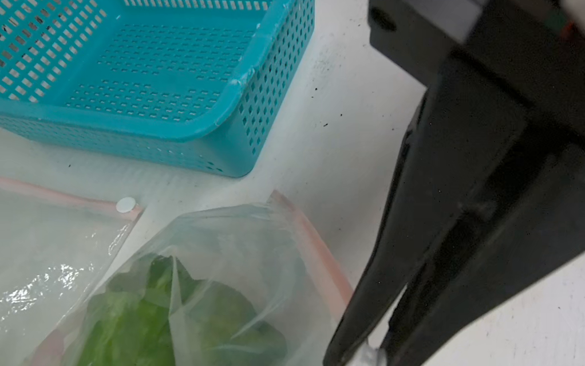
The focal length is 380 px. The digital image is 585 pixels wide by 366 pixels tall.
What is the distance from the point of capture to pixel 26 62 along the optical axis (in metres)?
0.477

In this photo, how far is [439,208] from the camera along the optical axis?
0.270 ft

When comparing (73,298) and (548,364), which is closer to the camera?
(548,364)

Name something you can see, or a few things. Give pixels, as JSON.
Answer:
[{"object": "zip-top bag", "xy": [190, 306]}]

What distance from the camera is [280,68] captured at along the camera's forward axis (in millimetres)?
355

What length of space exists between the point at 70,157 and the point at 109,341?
0.920ft

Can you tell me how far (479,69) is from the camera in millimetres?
75

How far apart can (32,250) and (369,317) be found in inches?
15.23

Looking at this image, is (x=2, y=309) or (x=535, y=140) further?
(x=2, y=309)

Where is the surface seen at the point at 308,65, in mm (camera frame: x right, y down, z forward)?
(20, -116, 414)

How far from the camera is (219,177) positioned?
36.9 cm

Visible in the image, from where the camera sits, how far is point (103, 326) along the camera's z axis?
0.745ft

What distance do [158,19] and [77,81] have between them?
120 millimetres

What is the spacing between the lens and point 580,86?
0.223 ft

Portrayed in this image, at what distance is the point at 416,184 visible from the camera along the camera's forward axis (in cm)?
8.3

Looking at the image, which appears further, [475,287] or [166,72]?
[166,72]

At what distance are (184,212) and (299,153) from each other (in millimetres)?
113

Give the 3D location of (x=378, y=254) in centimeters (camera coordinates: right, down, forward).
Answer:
(2.2, 1.7, 9.4)
